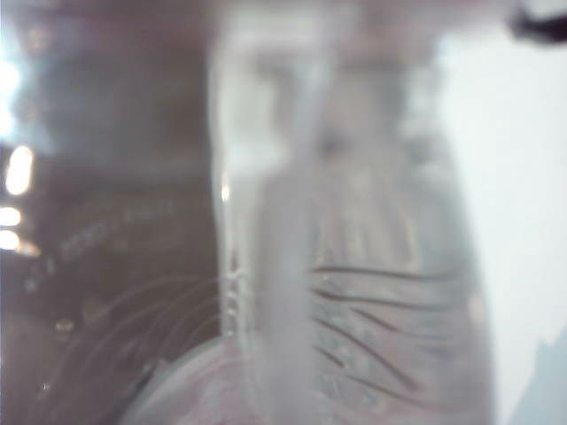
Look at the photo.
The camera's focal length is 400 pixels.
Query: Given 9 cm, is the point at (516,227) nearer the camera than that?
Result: No.
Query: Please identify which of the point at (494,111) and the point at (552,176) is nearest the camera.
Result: The point at (552,176) sits closer.
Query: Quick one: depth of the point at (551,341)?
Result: About 15.8 cm from the camera.
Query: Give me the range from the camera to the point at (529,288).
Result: Depth: 16.6 cm.
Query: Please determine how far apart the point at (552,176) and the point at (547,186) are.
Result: It comes to 0.4 cm.
